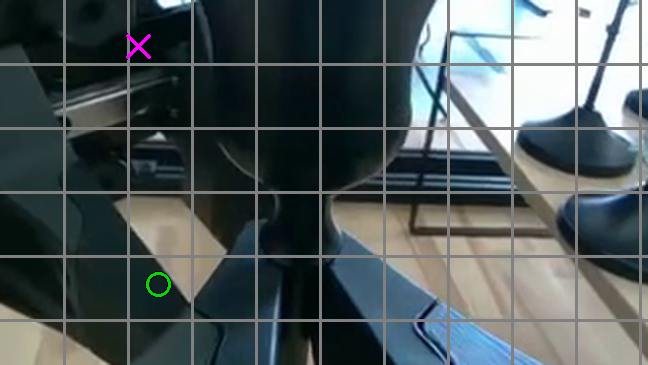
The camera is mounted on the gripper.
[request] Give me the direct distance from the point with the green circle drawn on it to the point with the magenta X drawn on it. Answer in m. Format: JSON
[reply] {"value_m": 0.069}
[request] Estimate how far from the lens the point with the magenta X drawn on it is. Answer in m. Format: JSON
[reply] {"value_m": 0.149}
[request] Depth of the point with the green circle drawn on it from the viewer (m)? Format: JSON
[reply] {"value_m": 0.104}
